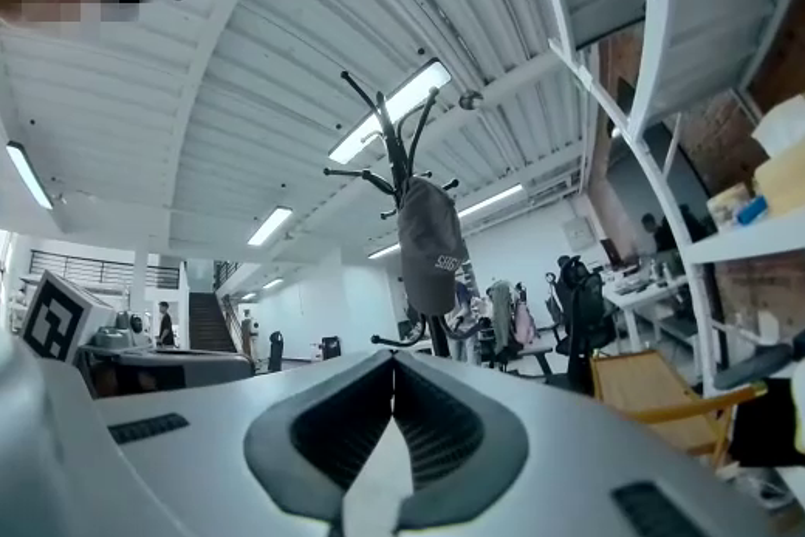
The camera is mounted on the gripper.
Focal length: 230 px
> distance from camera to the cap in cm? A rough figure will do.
41 centimetres.
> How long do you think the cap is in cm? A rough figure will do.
26 centimetres.
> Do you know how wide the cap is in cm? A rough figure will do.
11 centimetres.
